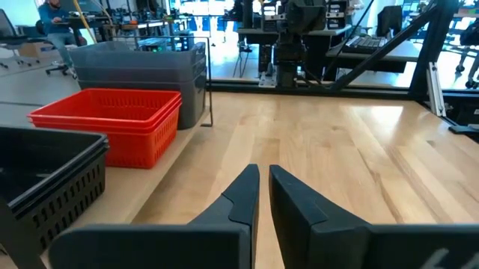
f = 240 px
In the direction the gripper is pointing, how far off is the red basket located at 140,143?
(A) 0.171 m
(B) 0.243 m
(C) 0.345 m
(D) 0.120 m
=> A
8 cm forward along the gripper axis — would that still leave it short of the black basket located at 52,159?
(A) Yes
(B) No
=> A
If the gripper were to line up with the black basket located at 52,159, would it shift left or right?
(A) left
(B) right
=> A
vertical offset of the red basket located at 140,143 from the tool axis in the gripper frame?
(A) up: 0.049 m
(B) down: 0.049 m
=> B
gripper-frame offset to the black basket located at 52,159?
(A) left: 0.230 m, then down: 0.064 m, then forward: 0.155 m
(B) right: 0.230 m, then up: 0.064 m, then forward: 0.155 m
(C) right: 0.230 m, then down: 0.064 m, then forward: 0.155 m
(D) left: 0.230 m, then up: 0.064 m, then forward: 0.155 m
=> A
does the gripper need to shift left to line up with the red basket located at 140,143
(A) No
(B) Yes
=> B
